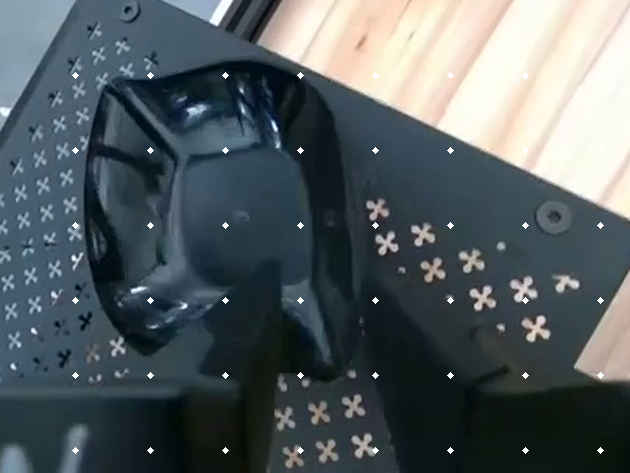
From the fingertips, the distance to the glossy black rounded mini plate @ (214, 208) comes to 5.4 cm.
